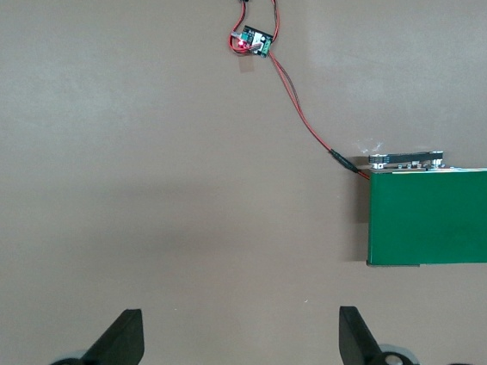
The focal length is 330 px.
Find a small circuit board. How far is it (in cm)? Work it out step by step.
Position in the image: (250, 35)
Opposite edges: (241, 36), (269, 47)
Size in the image = √((269 - 241)² + (47 - 36)²) = 30 px
True size ≈ 4.8 cm
Distance from the camera = focal length · true size / size in the image = 330 · 4.8 / 30 = 52.8 cm
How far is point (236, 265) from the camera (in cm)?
61.7
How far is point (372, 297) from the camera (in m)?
0.62
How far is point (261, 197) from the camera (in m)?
0.59
